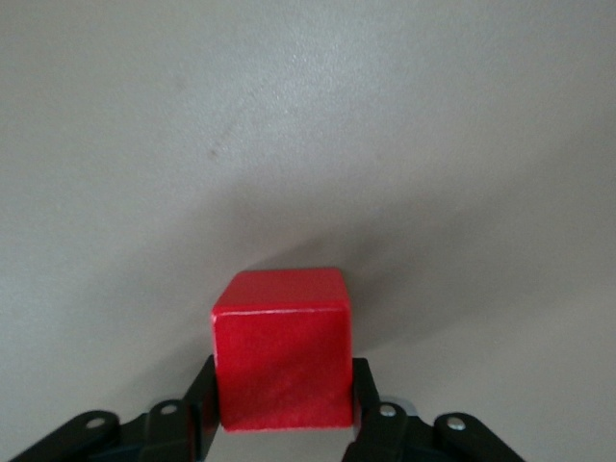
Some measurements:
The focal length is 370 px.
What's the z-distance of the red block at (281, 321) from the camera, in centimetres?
about 12.9 centimetres
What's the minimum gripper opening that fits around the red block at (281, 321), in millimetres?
about 48 millimetres
